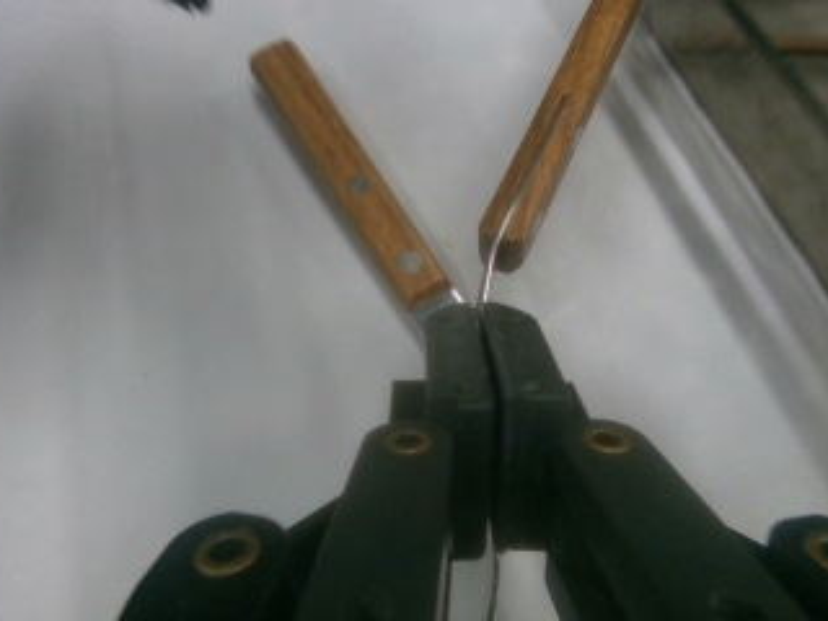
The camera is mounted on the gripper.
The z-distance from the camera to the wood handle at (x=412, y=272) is 0.139 meters.
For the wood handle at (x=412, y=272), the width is 0.012 meters.
